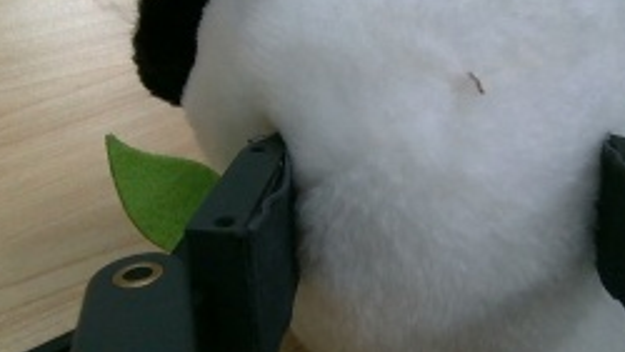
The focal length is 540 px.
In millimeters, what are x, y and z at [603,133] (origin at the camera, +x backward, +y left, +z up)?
(-79, -45, 7)

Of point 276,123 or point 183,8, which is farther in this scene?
point 183,8

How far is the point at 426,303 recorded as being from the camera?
7.8 cm

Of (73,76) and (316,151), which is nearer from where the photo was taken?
(316,151)

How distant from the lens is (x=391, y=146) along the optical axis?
0.08 meters

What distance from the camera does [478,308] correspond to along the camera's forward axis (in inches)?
3.03

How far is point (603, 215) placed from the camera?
7.6cm

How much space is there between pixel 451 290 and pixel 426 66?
33 mm

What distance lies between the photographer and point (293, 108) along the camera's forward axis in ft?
0.28

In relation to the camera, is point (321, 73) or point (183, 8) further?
point (183, 8)

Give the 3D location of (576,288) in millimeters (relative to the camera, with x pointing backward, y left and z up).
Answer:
(-78, -40, -17)

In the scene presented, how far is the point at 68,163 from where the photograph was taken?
0.19 metres

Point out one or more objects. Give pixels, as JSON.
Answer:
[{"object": "green felt leaf", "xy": [156, 190]}]

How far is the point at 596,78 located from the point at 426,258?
0.04m

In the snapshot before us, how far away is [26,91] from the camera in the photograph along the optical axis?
20.2 centimetres

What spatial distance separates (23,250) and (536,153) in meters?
0.15

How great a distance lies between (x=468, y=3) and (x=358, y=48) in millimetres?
19

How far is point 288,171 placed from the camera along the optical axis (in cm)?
8.6
